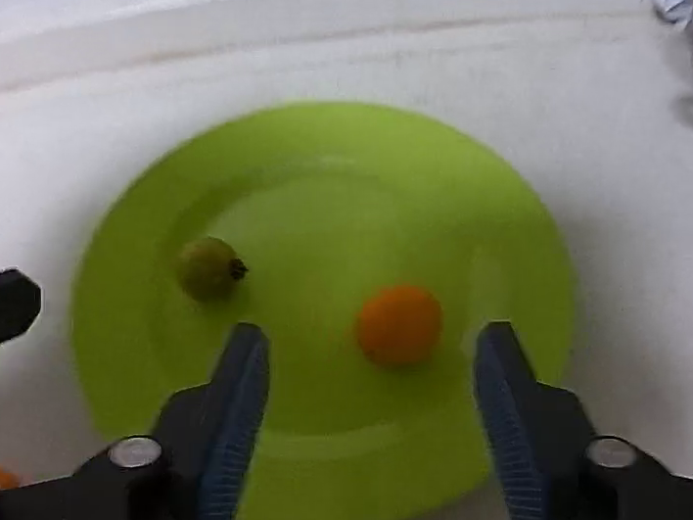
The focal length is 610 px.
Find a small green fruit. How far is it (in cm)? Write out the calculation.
Pixel: (207, 266)
Opposite edges: (183, 249), (233, 291)
Span in pixels = sqrt((233 - 183)**2 + (291 - 249)**2) = 65 px
Physical span ~ 2.8 cm
Distance = focal length * physical span / span in pixels = 610 * 2.8 / 65 = 26.3 cm
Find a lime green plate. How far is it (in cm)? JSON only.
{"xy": [323, 480], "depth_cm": 19.8}
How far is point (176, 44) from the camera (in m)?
0.39
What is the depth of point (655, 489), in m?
0.06
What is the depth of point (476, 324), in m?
0.25
